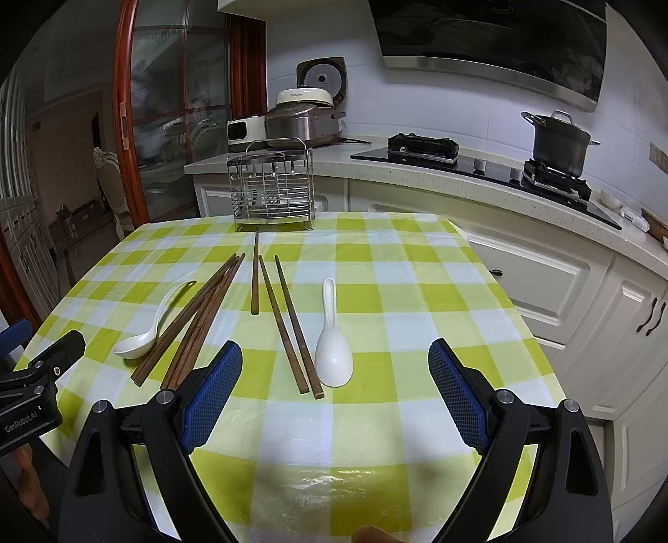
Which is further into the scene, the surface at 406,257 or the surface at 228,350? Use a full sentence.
Of the surface at 406,257 and the surface at 228,350, the one sitting further away is the surface at 406,257.
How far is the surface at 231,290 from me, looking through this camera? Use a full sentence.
The scene depth at the surface at 231,290 is 13.1 inches.
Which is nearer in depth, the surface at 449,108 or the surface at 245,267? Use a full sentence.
Comparing the surface at 449,108 with the surface at 245,267, the nearer to the camera is the surface at 245,267.
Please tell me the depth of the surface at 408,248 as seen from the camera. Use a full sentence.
In this image, the depth of the surface at 408,248 is roughly 16.9 inches.
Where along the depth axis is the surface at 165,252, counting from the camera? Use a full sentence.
The depth of the surface at 165,252 is 17.1 inches.
